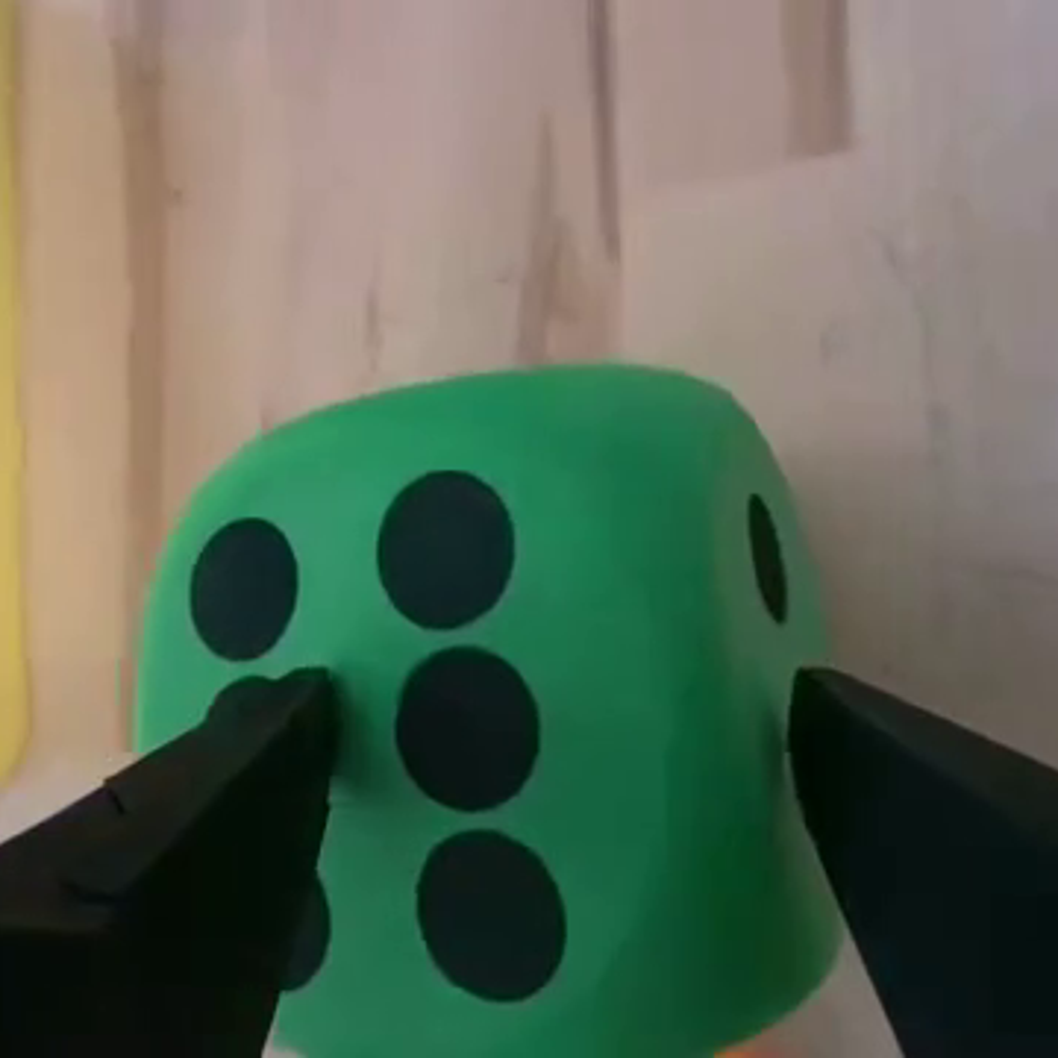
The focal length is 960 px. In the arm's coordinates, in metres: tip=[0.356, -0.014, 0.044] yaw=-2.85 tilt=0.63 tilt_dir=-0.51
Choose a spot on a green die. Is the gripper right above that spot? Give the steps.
Green die: at (504, 542)
Where the gripper would land: (570, 703)
Error right in the image ≈ -0.001 m
Error up in the image ≈ 0.017 m
Image right, in the arm's axes = (cos(yaw), sin(yaw)) = (cos(-2.85), sin(-2.85)) = (-0.958, -0.287)
Image up, in the arm's axes = (-sin(yaw), cos(yaw)) = (0.287, -0.958)
Move = error right × image right + error up × image up = -0.001 × (-0.958, -0.287) + 0.017 × (0.287, -0.958) = (0.006, -0.016) m
Target = tip + move = (0.356, -0.014) + (0.006, -0.016) = (0.362, -0.030) m
Distance to move = √(0.006² + (-0.016)²) = 0.017 m
Lined up (within 0.02 m)? 0.017 < 0.02, so yes
